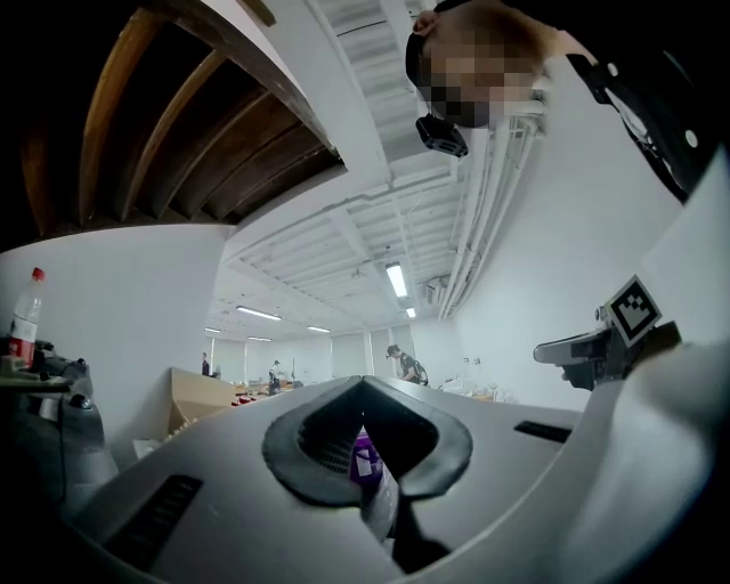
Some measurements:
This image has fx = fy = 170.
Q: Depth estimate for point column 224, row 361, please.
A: 4.224 m or so.
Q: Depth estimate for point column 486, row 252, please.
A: 1.787 m or so.
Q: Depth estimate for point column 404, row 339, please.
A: 4.608 m or so.
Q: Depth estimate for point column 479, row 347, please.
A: 2.977 m or so.
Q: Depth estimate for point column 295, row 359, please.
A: 4.668 m or so.
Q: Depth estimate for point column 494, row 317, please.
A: 2.199 m or so.
